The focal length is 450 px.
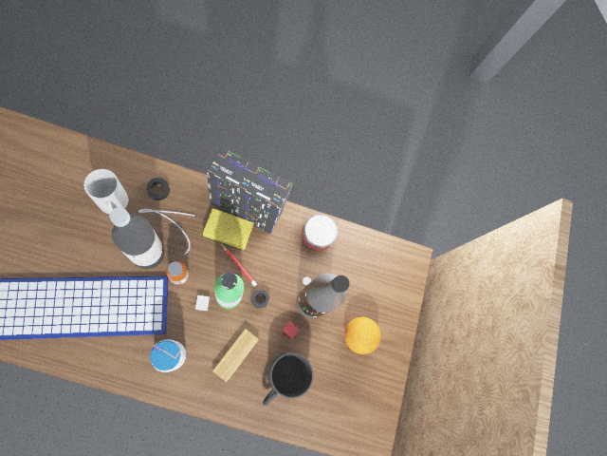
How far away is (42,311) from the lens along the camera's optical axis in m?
0.982

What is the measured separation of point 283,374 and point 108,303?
16.59 inches

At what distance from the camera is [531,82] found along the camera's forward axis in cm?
225.8

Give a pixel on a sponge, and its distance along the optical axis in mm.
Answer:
(228, 229), 1082 mm

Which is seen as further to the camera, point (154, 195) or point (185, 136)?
point (185, 136)

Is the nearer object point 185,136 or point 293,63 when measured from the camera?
point 185,136

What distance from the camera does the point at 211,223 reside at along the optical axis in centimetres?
108.0

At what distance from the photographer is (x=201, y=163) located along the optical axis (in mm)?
1868

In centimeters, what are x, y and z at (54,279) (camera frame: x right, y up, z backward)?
(-55.0, -11.4, -100.6)

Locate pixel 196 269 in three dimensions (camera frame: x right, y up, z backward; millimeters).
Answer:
(-252, -98, -1075)

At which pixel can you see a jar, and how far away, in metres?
[168,355], 0.915 metres

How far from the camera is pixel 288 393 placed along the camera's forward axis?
40.52 inches

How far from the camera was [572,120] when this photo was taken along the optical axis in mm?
2235

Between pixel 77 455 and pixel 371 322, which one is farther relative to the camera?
pixel 77 455

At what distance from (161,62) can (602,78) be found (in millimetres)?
2184

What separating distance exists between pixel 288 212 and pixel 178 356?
0.435 metres

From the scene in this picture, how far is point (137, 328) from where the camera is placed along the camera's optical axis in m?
1.004

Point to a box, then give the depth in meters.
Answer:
[247,190], 0.929 meters

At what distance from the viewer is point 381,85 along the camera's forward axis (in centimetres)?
211.2

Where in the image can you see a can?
(319, 232)

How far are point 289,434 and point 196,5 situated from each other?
1.865 meters
